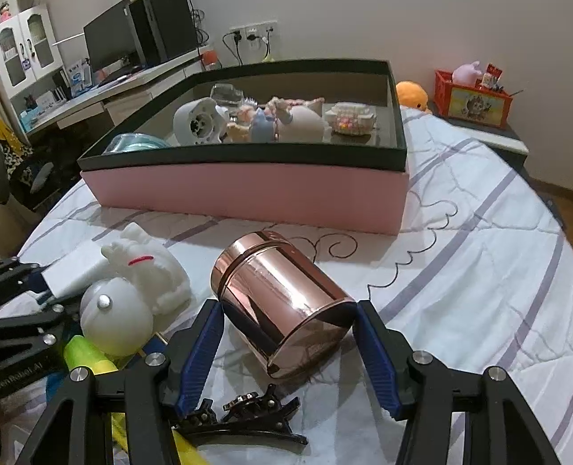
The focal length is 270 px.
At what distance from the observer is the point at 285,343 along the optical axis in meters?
0.09

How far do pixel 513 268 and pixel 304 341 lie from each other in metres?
0.14

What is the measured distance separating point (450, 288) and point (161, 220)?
204mm

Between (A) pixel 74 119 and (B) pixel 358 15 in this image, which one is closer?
(B) pixel 358 15

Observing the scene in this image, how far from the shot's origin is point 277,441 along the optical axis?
0.09 meters

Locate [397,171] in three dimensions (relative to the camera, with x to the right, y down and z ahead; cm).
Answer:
(5.6, -3.1, 12.9)

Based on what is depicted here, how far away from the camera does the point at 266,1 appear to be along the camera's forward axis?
0.92 meters

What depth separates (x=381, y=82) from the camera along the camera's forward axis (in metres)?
0.28

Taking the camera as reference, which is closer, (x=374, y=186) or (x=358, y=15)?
(x=374, y=186)

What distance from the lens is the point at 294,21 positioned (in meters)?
0.97

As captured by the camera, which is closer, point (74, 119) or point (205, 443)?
point (205, 443)

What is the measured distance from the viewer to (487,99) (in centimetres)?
77.8

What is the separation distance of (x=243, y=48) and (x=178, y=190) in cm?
128.5

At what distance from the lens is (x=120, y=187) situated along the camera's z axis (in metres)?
0.20

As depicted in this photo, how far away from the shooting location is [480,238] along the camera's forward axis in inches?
5.63

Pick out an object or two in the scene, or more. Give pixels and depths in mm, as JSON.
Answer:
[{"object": "black hair clip", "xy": [243, 417], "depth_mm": 93}, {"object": "monitor", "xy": [113, 43], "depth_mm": 1037}, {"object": "shiny rose-gold canister", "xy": [280, 301], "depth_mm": 94}, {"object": "white plush toy", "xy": [145, 266], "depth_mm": 120}]

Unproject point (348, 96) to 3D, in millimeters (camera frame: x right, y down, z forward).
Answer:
(75, -167, 301)

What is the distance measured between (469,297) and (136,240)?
17.8cm
